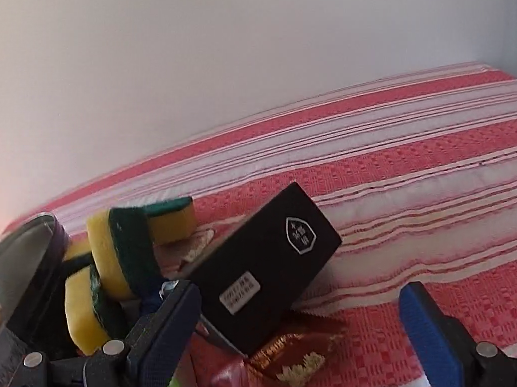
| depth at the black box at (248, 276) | 14.3 cm. |
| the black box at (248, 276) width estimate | 4.7 cm. |
